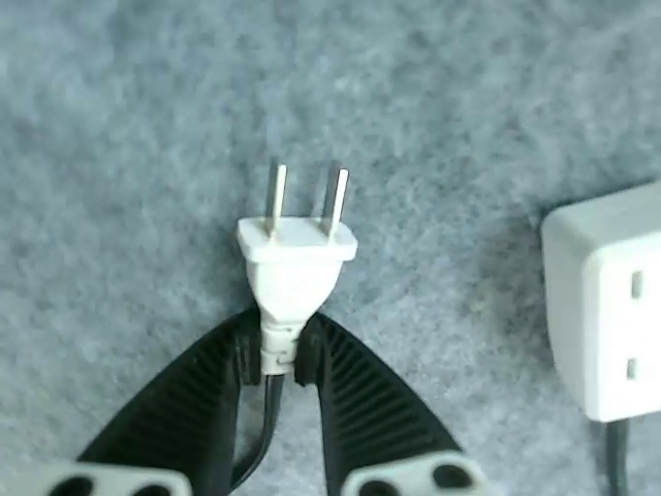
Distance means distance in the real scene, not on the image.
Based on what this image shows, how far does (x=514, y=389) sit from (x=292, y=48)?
0.120 metres

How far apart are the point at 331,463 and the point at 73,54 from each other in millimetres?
103

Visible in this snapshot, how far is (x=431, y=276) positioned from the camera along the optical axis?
0.131 metres

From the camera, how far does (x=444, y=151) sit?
116 millimetres

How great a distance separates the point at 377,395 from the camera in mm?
97

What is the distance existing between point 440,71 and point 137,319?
0.105 m

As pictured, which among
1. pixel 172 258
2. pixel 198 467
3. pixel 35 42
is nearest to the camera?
pixel 198 467

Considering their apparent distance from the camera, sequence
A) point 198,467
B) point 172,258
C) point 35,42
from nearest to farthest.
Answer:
point 198,467 → point 35,42 → point 172,258

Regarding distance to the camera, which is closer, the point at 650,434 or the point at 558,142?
the point at 558,142

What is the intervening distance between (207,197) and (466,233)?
0.069m

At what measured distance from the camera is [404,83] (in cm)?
10.9

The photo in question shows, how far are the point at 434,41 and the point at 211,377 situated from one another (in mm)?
89

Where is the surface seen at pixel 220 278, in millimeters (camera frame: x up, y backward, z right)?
(-10, -131, -29)

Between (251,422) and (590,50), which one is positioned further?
(251,422)

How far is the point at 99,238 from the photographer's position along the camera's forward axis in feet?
0.412

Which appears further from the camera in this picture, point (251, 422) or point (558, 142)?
point (251, 422)

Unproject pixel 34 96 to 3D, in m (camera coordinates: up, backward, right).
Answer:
(0.034, -0.110, -0.068)

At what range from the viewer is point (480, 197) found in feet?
0.398

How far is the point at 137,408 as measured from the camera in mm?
91

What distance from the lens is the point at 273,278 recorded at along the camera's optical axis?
0.106 metres

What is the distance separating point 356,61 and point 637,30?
6.3cm

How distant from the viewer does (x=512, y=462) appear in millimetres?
161

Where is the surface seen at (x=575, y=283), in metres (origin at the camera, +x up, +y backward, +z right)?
(-0.010, -0.115, 0.061)
